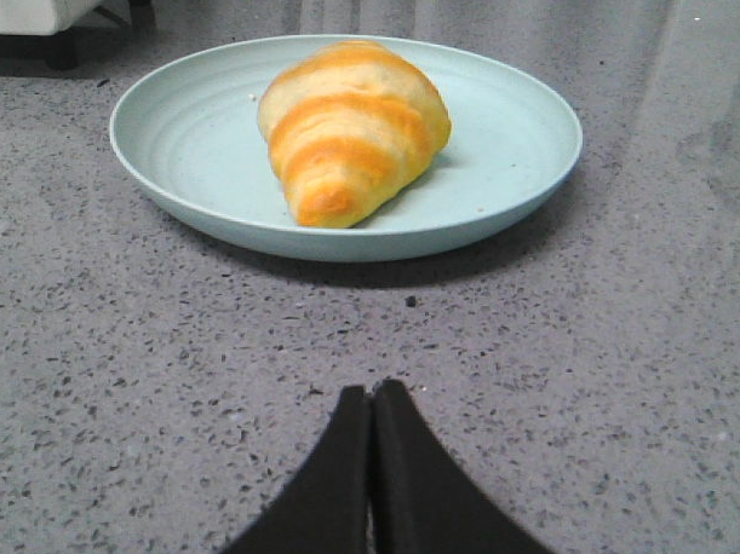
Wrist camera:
does point <629, 496> sit closer to the lens than point <635, 192> does
Yes
Next, the distance between point <131, 413> and point <177, 519>. Use cm. Just the number.
3.6
What's the distance to point <269, 478> from the camera position (cm)? Just the number.
15.0
point <177, 519> or point <131, 413> nearer to camera
point <177, 519>
Give me the direct distance from point <269, 478> to point <635, 192>. Use cm. Just the number.
20.4
Say which is nearer to the lens: point <472, 97> or point <432, 87>.
point <432, 87>
How distant is point <629, 496> from point <472, 97> (cm)? Just the number.
22.7
